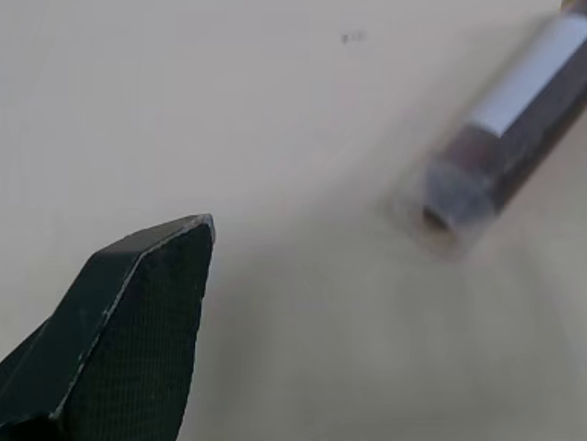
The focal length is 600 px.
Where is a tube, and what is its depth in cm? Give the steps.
Position in the image: (527, 111)
Opposite edges: (497, 80), (562, 137)
Size in pixels = sqrt((562 - 497)**2 + (137 - 80)**2) = 86 px
True size ~ 2.7 cm
Depth = focal length * true size / size in pixels = 600 * 2.7 / 86 = 18.8 cm
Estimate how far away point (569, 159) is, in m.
0.19
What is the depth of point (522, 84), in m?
0.18
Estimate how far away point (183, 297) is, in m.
0.09
